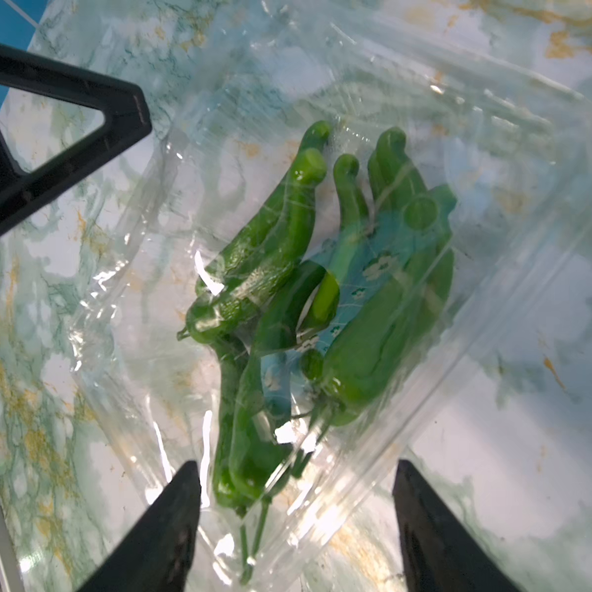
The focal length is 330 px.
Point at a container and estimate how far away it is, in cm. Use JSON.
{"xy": [508, 139], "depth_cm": 13.6}
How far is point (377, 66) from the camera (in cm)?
16.2
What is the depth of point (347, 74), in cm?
16.8
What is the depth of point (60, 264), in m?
0.270
